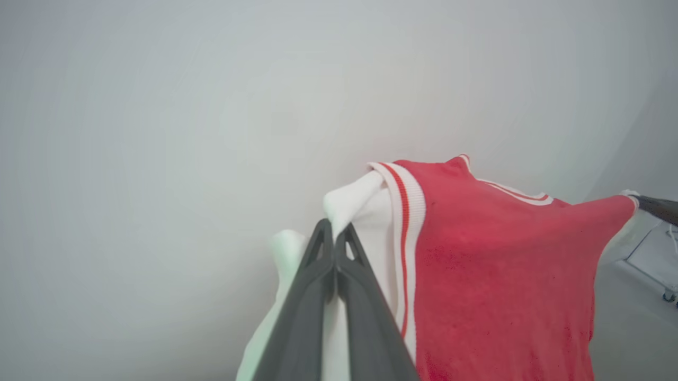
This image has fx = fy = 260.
For this image, determine the depth of the surface at (x=595, y=149). Give it in mm. No need to be exact. Say it as you would aloud.
Answer:
Three hundred two millimetres.
how far away is the surface at (x=426, y=156) from the surface at (x=317, y=185)
Give it in mm. No need to be exact. Say it as you would aloud.
Answer:
One hundred five millimetres.
Is it the case that the surface at (x=544, y=185) lies farther from the camera than the surface at (x=482, y=157)? Reply YES or NO.
Answer:
YES.
What distance is the surface at (x=317, y=185) from the camera at? Give it in mm. No need to be exact. Say it as you would aloud.
Answer:
Two hundred thirteen millimetres.
The surface at (x=591, y=155) or the surface at (x=426, y=156), which one's closer?
Answer:
The surface at (x=426, y=156).
